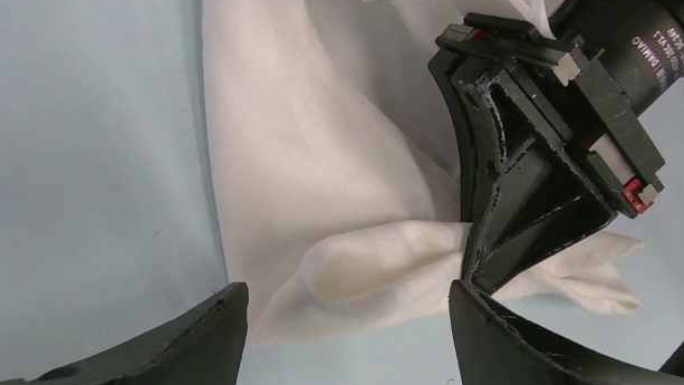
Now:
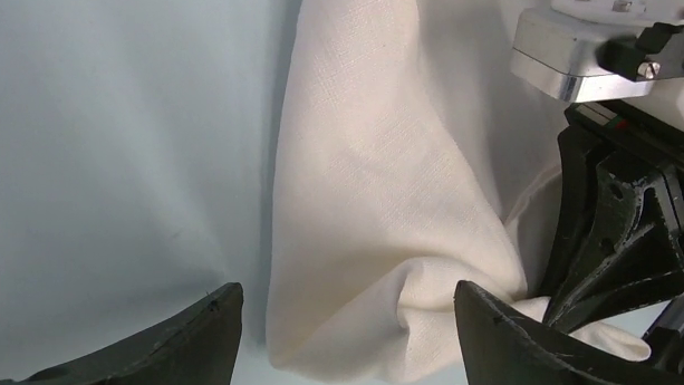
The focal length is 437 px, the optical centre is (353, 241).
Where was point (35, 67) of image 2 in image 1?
[39, 111]
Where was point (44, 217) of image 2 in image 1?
[47, 221]
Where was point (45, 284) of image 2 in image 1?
[48, 274]
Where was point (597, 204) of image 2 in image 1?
moved
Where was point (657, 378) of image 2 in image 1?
on the gripper
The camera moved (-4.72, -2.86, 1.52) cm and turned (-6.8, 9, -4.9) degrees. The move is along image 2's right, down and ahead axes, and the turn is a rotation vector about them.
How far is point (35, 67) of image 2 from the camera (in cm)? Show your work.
Same point in image 1: (39, 111)
Lens distortion: small
With the camera's turn undone = (39, 111) rotated by (6.8, -9, 4.9) degrees = (-83, -7)
Parallax in x = -83 − 35 = -118 px
Pixels from centre = -83 − 353 = -436 px
Depth = (focal length × move right − pixels from centre × move ahead) ÷ parallax = (437 × (-4.72) − (-436) × 1.52) ÷ (-118) = (-2062.64 − (-662.72)) ÷ (-118) = -1399.92 ÷ (-118) = 11.9 cm
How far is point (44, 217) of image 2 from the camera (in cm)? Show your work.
Same point in image 1: (47, 221)
Lens distortion: small
With the camera's turn undone = (47, 221) rotated by (6.8, -9, 4.9) degrees = (-70, 128)
Parallax in x = -70 − 44 = -114 px
Pixels from centre = -70 − 353 = -423 px
Depth = (focal length × move right − pixels from centre × move ahead) ÷ parallax = (437 × (-4.72) − (-423) × 1.52) ÷ (-114) = (-2062.64 − (-642.96)) ÷ (-114) = -1419.68 ÷ (-114) = 12.5 cm
